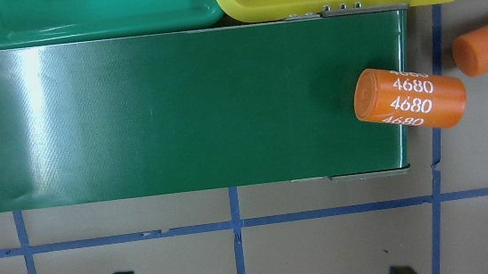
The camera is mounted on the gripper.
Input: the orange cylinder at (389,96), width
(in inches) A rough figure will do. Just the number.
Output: 2
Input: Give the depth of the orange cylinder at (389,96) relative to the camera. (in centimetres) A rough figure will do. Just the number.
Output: 34
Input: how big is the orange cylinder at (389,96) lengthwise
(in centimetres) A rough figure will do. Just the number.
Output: 9
